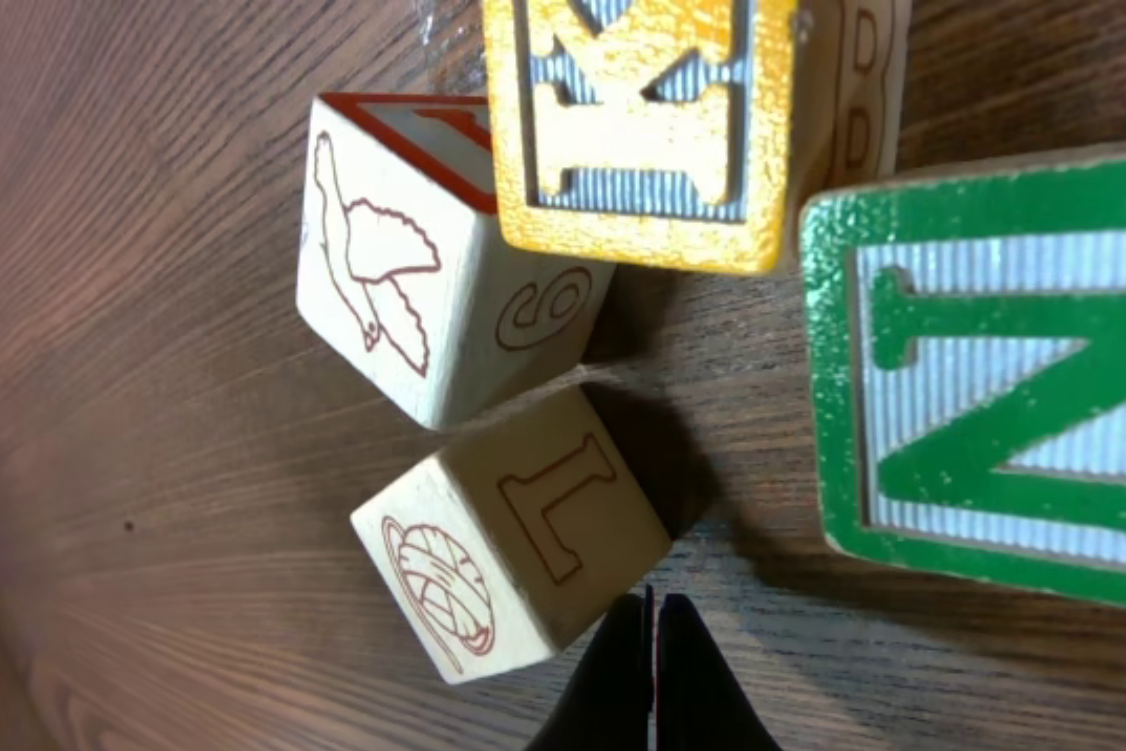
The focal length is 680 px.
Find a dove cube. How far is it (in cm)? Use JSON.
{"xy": [458, 315], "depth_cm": 7.5}
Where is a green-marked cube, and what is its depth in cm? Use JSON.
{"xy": [1068, 301], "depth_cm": 4.2}
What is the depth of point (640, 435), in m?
0.105
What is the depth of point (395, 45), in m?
0.109
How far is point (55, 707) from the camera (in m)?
0.493
